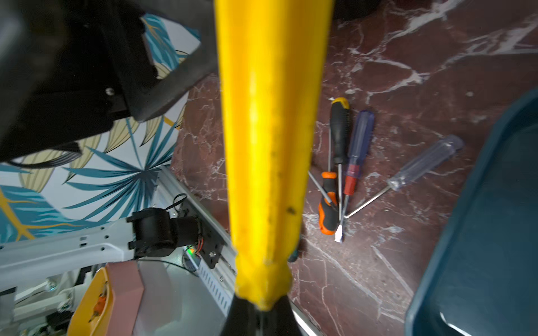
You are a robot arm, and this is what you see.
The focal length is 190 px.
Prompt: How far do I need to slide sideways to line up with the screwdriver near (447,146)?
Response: Right 18.5 centimeters

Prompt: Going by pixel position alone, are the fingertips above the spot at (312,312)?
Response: Yes

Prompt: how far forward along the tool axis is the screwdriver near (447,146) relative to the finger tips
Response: 11.8 centimeters

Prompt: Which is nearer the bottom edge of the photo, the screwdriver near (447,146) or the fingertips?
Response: The fingertips

